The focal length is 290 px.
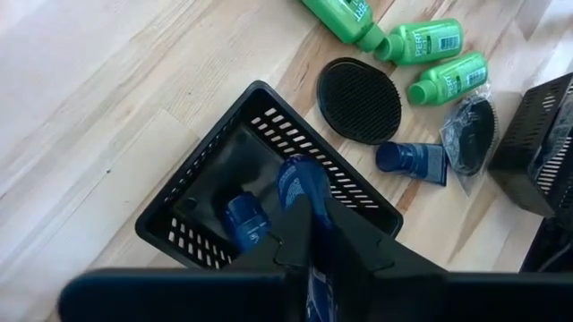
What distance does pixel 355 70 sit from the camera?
26.7 cm

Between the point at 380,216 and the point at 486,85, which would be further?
the point at 486,85

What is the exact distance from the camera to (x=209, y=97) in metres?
0.217

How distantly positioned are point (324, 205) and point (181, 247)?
11.0cm

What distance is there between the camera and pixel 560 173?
35.5 cm

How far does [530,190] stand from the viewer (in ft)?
1.018

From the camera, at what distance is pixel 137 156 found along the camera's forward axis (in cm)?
19.7

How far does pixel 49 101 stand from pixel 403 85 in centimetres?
29.2

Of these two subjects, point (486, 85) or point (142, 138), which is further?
point (486, 85)

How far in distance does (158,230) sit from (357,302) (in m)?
0.132

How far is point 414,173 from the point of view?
28.4cm

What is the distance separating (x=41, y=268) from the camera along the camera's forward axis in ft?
0.577

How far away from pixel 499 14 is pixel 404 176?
250 mm

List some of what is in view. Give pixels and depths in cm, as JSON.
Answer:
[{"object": "dark blue tube", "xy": [412, 161], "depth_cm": 27.1}, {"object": "black ridged disc", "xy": [360, 101], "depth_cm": 26.8}]

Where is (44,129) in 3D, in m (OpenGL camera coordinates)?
(-0.150, 0.021, -0.176)

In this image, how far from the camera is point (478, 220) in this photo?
1.132 ft

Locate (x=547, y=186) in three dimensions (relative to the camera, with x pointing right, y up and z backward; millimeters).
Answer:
(293, -26, -325)

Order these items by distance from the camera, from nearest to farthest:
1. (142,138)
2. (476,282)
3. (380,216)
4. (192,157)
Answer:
(476,282), (192,157), (142,138), (380,216)
